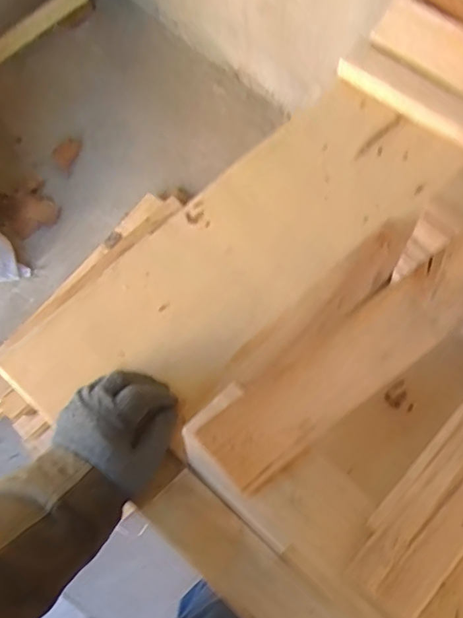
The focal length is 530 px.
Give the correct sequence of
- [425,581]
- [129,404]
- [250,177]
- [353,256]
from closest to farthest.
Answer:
[425,581], [129,404], [353,256], [250,177]

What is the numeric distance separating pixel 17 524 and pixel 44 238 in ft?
3.861

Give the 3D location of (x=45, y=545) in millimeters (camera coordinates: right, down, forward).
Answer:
(-150, 190, 391)

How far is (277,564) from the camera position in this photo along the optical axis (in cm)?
42.5

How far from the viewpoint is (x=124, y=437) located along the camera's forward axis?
0.444 metres

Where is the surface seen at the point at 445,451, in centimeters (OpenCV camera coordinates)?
(15.5, 10.5, 36.6)

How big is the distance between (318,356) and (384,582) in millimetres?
173

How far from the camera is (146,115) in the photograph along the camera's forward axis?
166.9 cm

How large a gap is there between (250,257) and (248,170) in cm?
11.2

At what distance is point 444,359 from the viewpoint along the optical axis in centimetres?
55.1

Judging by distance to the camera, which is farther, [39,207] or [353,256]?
[39,207]

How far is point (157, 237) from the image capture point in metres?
0.625

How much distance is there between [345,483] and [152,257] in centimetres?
31.8

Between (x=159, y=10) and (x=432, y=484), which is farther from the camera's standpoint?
(x=159, y=10)

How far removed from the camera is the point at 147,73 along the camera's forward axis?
1713mm

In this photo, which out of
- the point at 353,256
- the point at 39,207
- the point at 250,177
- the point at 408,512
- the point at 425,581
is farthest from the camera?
the point at 39,207

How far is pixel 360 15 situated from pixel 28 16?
1.021 meters

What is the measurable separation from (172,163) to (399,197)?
102.0 centimetres

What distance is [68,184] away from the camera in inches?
61.43

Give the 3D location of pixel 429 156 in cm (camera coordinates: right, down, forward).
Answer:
(23.3, -16.3, 69.1)

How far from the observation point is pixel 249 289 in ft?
1.994

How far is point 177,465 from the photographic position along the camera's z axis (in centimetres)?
48.1

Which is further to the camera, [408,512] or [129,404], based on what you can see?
[129,404]
